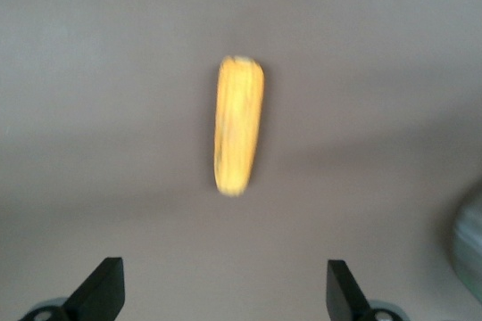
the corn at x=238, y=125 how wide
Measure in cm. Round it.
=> Around 5 centimetres across.
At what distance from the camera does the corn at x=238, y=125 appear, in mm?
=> It's 381 millimetres away.
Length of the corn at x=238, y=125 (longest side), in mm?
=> close to 161 millimetres
